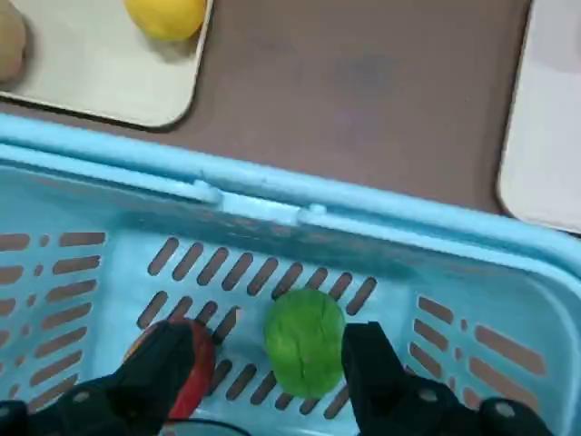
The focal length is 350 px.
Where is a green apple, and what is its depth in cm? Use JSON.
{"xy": [305, 343], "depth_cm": 24.0}
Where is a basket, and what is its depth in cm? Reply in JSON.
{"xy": [272, 189], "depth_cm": 12.8}
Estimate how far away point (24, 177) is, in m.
0.152
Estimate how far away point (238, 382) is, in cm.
30.3
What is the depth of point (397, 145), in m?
0.307
